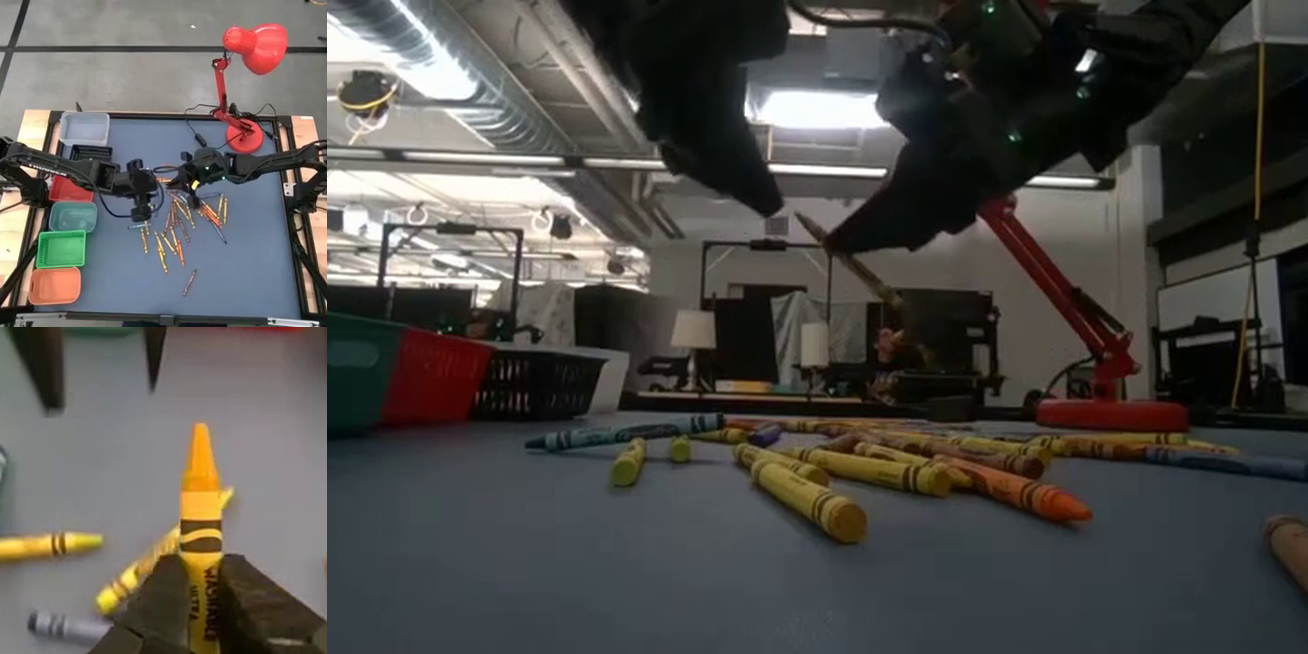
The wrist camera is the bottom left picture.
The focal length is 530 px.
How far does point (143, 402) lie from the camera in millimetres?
322

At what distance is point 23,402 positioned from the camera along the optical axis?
0.321 metres

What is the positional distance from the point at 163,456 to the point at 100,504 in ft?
0.156

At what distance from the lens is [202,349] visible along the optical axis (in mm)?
355

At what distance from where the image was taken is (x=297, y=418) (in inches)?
12.43

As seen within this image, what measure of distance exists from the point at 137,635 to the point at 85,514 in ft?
0.664

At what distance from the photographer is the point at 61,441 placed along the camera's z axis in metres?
0.302

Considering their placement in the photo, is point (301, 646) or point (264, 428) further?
point (264, 428)

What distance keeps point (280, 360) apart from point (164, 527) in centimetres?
15.3

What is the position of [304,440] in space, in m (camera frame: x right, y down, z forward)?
(0.081, -0.029, 0.305)

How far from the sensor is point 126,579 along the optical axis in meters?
0.241

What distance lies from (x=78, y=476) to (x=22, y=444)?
41 mm

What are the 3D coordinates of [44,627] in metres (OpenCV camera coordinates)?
(-0.052, 0.060, 0.229)

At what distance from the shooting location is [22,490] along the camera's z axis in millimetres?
280

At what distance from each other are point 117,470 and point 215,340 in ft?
0.427

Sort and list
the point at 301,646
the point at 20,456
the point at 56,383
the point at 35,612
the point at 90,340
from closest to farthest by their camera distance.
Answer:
the point at 301,646 < the point at 56,383 < the point at 35,612 < the point at 20,456 < the point at 90,340

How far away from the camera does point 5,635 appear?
23.0cm

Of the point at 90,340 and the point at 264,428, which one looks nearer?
the point at 264,428

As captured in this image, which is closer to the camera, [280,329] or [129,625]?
[129,625]

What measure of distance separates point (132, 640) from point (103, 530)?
0.642 feet

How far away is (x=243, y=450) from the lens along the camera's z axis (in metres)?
0.299

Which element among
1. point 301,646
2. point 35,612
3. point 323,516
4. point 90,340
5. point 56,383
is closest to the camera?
point 301,646

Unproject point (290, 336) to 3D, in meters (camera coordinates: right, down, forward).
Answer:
(0.086, -0.105, 0.365)
